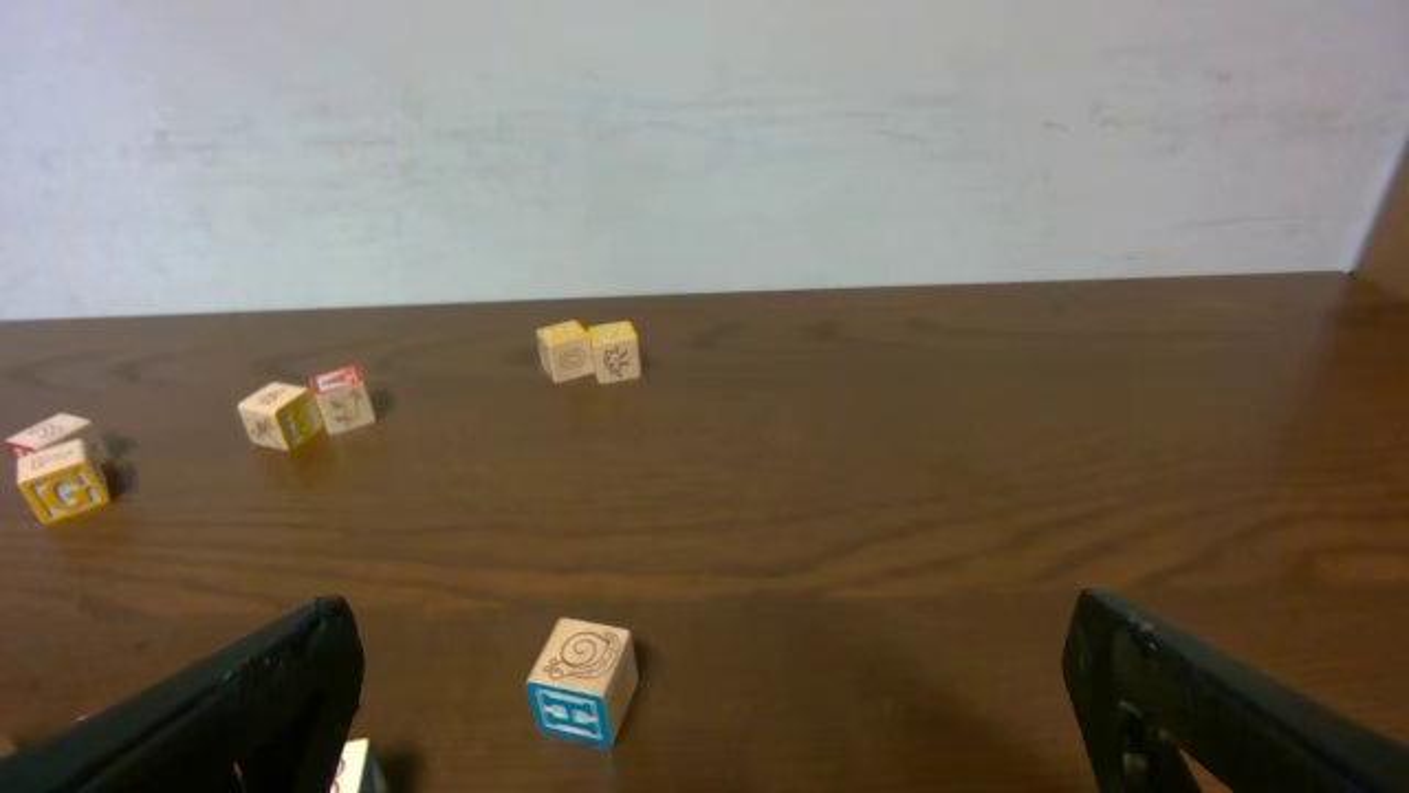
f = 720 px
the tree cube seen at (584, 670) how wide
Don't use digits.
Answer:
Four centimetres
Tell me the distance from the viewpoint to the pale end block seen at (564, 344). Don't use digits.
Answer:
Forty-eight centimetres
distance from camera to the blue block seen at (569, 712)? Don't use digits.
Answer:
Twenty-six centimetres
